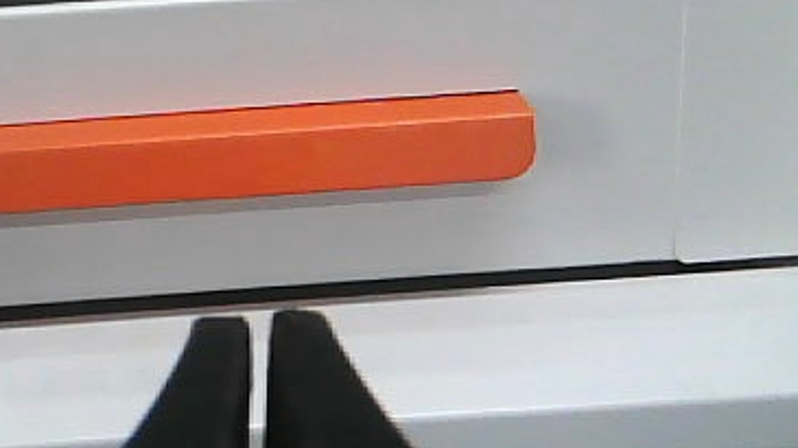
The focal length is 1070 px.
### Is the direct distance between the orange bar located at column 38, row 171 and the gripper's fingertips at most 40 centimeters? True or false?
true

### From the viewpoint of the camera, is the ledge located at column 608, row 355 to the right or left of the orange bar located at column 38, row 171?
right

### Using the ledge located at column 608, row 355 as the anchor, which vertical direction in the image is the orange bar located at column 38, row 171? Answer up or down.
up

